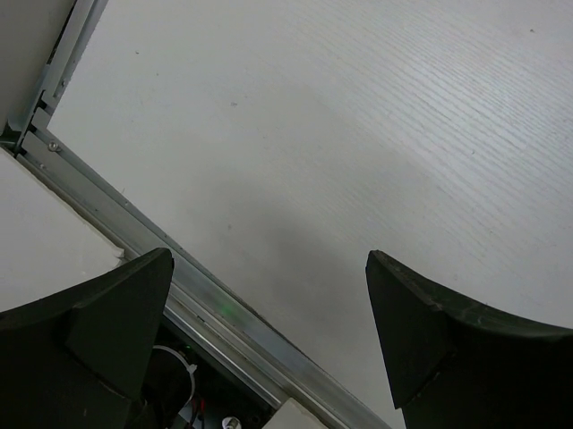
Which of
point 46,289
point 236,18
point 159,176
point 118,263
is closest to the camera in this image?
point 236,18

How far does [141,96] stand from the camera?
317 millimetres

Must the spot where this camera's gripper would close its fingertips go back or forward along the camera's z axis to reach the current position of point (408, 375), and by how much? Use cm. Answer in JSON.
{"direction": "back", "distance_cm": 5.0}

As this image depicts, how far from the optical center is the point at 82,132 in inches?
13.33

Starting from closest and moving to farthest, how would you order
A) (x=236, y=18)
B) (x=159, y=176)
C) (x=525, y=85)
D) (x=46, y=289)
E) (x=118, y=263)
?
1. (x=525, y=85)
2. (x=236, y=18)
3. (x=159, y=176)
4. (x=118, y=263)
5. (x=46, y=289)

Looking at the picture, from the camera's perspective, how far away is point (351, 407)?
0.30 meters

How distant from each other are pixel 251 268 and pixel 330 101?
154 mm

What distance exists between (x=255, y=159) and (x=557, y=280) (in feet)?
0.79

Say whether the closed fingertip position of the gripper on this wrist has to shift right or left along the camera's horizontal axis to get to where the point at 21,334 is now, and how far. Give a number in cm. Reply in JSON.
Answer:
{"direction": "left", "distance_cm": 4.4}

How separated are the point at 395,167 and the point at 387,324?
17.2 cm

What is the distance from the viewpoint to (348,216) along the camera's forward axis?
281mm

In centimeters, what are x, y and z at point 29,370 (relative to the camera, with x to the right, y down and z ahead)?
(-4.9, 3.0, 6.9)

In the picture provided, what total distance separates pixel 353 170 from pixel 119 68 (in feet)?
0.76

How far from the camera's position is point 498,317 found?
7.6 cm

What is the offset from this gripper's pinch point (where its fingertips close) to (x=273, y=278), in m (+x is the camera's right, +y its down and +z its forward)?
(0.000, 0.036, 0.156)

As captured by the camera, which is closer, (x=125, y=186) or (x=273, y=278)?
(x=273, y=278)

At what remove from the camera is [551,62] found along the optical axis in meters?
0.23

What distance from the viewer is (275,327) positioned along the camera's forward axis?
0.31m

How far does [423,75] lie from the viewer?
9.93 inches

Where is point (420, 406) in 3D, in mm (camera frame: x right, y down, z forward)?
(37, 49, 90)

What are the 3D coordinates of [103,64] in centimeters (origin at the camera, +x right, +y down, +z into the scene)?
(-16.4, -14.2, 32.3)

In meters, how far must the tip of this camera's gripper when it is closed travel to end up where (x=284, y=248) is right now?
0.15

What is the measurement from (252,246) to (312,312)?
7.6cm

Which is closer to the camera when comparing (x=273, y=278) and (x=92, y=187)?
(x=273, y=278)

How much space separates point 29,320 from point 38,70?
0.40m

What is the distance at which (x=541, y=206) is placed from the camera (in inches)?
9.57
